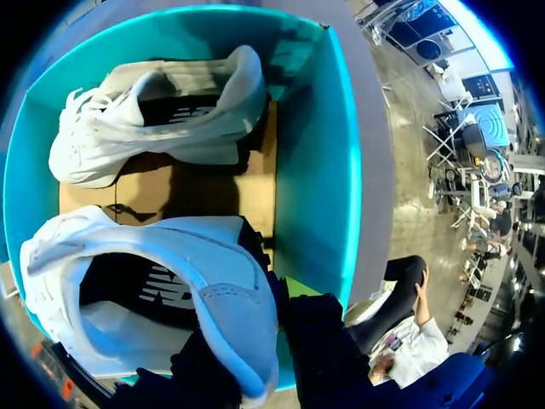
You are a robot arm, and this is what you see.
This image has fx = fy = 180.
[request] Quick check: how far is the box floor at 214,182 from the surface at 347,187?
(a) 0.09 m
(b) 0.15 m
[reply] b
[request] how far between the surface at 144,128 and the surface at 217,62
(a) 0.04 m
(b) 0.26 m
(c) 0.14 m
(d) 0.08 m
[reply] d
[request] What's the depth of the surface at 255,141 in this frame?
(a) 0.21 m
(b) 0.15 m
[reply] a
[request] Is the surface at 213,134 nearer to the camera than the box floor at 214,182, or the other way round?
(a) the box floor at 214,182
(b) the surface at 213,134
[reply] b
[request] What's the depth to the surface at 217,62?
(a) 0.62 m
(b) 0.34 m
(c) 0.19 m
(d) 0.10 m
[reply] d
